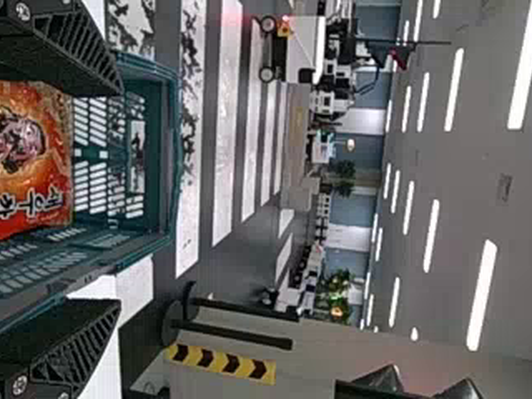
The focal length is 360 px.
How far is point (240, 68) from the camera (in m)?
3.542
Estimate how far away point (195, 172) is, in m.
2.761
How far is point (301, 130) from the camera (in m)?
7.481
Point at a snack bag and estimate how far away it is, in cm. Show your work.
Location: (12, 115)
Edges: (11, 81), (13, 232)
Apparent span = sqrt((13 - 11)^2 + (232 - 81)^2) = 151 px
Actual span: about 14.9 cm
Depth = focal length * actual span / apparent span = 360 * 14.9 / 151 = 35.5 cm
